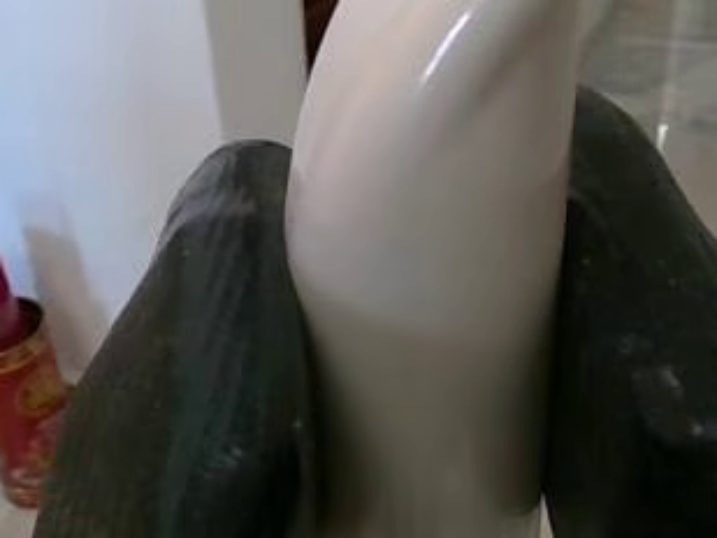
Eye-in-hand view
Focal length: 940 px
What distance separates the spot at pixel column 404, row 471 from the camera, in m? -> 0.073 meters
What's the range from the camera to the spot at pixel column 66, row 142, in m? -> 0.857 meters
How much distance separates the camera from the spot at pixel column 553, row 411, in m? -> 0.077 meters
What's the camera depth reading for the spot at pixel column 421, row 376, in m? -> 0.066 meters
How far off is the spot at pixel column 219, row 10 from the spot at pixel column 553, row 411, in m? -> 0.688 meters
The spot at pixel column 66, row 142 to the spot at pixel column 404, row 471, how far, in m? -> 0.842 meters
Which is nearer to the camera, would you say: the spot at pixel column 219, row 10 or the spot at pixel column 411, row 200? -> The spot at pixel column 411, row 200
